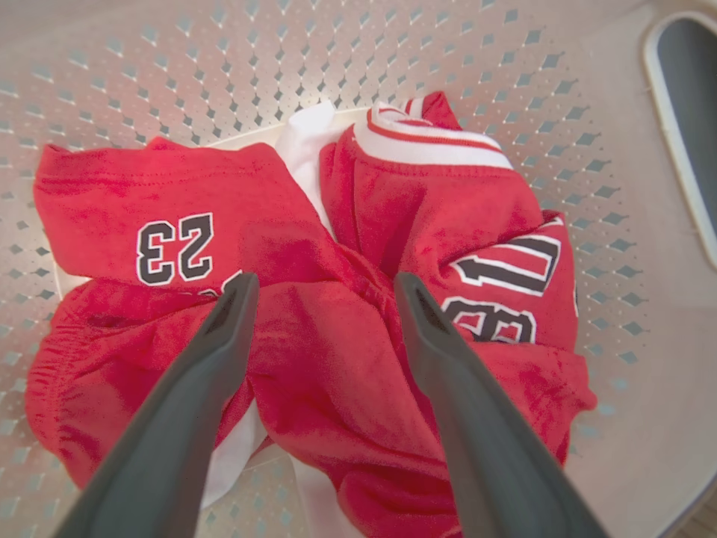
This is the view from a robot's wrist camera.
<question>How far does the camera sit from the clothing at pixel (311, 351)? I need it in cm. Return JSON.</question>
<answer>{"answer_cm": 14.3}</answer>
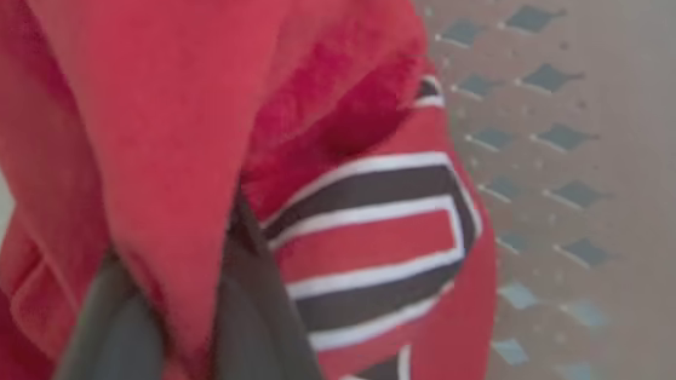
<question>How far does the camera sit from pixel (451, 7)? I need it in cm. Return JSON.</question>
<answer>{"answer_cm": 12.2}</answer>
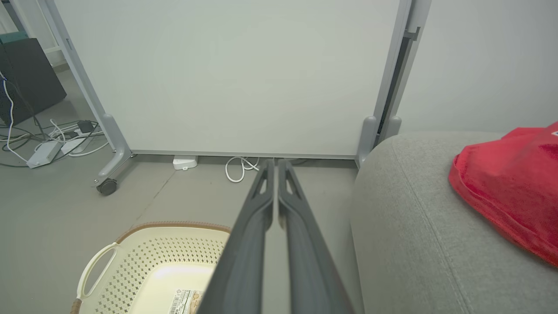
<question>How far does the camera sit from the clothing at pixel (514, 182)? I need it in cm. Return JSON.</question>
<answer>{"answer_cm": 20.8}</answer>
